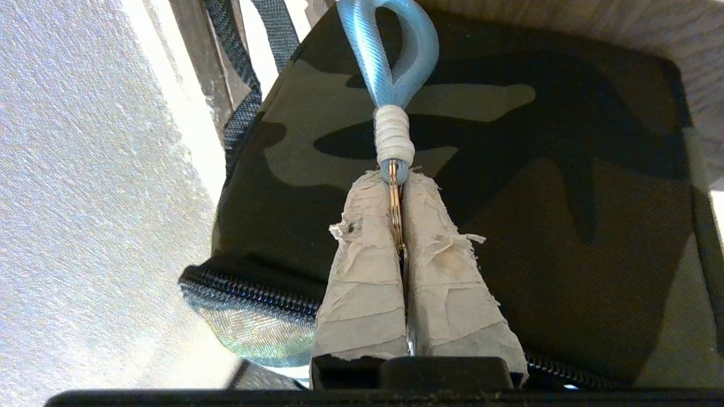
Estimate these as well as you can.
Q: ok so the spot at (438, 260) and the spot at (150, 165), which one is further away from the camera in this shot
A: the spot at (150, 165)
Q: From where the camera sits, does the spot at (363, 293) lie nearer than the spot at (93, 243)?
A: yes
Q: Give me the range from the camera to the spot at (36, 294).
A: 22.2 centimeters
Q: Depth estimate for the spot at (121, 265), please.
A: 27.7 centimeters
Q: Tell me the distance between the camera and the spot at (100, 350).
A: 29.3 centimeters
